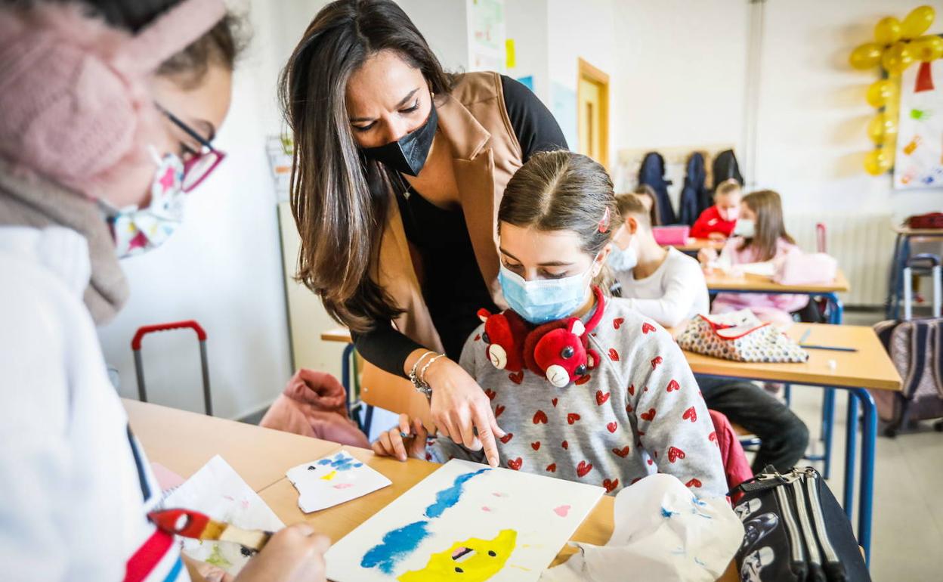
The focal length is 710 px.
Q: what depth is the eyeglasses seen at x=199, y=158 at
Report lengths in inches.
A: 22.6 inches
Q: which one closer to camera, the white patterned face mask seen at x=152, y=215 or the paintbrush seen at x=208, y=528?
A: the white patterned face mask
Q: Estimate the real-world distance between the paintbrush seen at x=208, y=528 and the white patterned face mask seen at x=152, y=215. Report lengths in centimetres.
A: 28.2 centimetres
